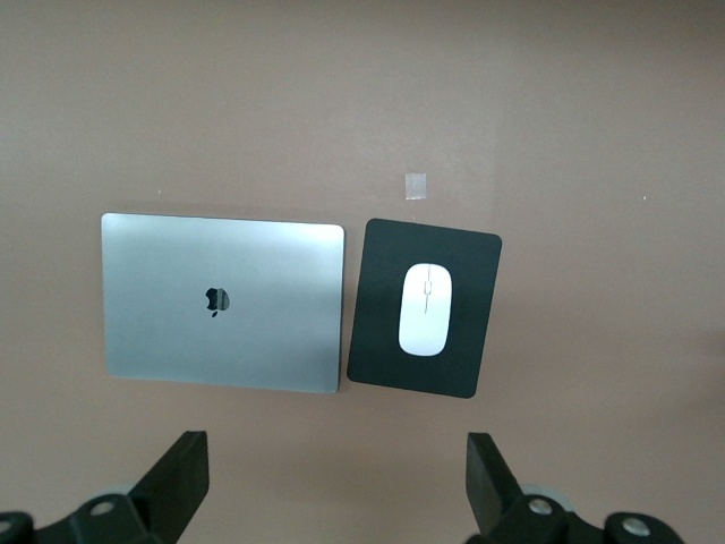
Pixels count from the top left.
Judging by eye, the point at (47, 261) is 22.1 in from the camera.
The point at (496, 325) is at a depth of 21.1 in.
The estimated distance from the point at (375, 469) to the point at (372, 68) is 19.5 in.
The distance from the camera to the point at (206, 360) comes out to 21.8 in.
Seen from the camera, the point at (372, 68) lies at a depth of 19.8 in.
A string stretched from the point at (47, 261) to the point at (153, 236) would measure 6.1 in.
